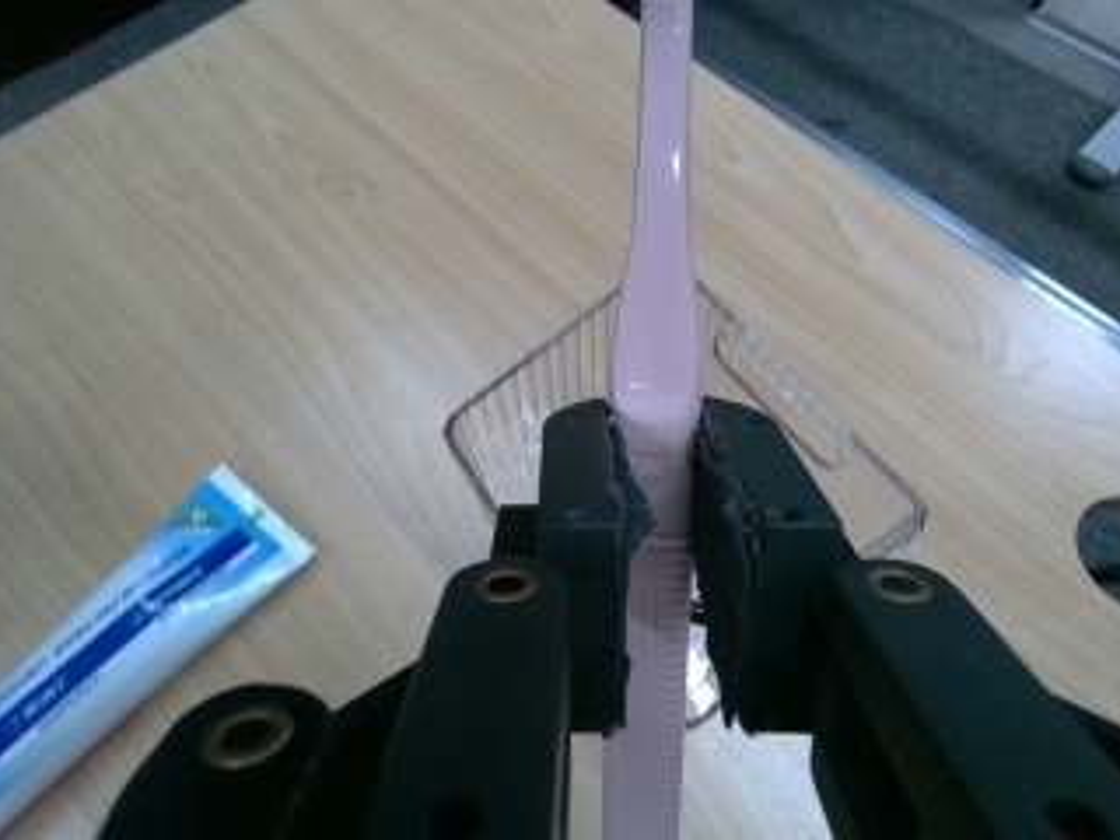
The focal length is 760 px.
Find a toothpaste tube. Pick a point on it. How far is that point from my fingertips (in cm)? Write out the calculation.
Where the fingertips would meet: pixel (646, 463), depth ≈ 11.2 cm
Toothpaste tube: pixel (225, 551), depth ≈ 30.2 cm
Ahead = object depth - fingertip depth = 30.2 - 11.2 = 19.0 cm
Right of the fingertips ≈ -15.2 cm
Down from the fingertips ≈ 4.6 cm
Distance = sqrt(ahead^2 + right^2 + down^2) = sqrt(19.0^2 + (-15.2)^2 + 4.6^2) = 24.8 cm
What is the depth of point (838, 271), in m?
0.378
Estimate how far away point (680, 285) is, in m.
0.098
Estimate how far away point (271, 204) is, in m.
0.394
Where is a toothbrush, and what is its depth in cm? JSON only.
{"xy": [656, 330], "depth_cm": 9.7}
